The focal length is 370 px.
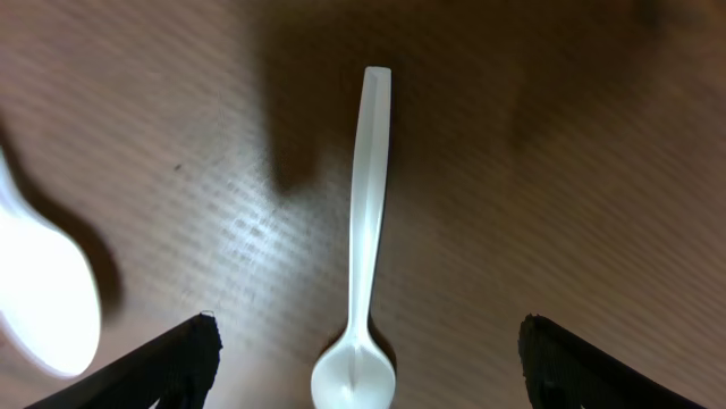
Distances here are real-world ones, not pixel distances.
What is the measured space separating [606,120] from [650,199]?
0.04 m

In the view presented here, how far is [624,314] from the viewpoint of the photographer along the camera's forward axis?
0.522ft

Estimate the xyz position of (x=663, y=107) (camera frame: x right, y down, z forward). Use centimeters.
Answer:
(10.3, -3.4, 12.6)

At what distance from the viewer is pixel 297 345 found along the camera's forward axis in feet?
0.53

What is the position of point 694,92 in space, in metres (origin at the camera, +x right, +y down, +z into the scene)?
(0.112, -0.038, 0.125)

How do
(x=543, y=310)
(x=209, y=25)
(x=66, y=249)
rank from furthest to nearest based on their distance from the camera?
(x=543, y=310)
(x=66, y=249)
(x=209, y=25)

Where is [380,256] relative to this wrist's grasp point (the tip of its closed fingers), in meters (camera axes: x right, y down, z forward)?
(0.007, -0.014, 0.049)

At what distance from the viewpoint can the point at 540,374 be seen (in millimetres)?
83

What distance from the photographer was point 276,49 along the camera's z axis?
116mm

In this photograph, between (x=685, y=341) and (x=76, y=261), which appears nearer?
(x=76, y=261)

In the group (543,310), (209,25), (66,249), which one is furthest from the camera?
(543,310)

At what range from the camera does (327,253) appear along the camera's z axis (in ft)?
0.47

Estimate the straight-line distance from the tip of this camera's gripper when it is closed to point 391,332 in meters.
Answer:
0.07

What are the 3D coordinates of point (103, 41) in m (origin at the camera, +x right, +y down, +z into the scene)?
(-0.082, -0.051, 0.114)

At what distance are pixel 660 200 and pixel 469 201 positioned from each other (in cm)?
7.4

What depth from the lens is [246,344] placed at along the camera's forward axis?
159 millimetres

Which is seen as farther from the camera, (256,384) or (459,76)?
(256,384)

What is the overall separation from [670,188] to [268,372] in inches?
7.14

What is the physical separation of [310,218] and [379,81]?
0.06 meters

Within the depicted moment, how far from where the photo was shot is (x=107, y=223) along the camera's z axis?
0.447 feet

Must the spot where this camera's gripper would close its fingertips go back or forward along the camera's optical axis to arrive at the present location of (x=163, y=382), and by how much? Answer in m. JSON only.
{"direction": "back", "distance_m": 0.022}

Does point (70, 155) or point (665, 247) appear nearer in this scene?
point (70, 155)

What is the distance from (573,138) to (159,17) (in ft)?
0.47

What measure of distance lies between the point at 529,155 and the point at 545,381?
78mm

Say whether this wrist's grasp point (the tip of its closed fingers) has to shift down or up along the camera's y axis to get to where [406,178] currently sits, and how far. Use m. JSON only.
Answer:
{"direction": "up", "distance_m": 0.043}

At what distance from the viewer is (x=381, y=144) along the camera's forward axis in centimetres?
12.7

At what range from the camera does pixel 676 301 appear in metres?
0.16
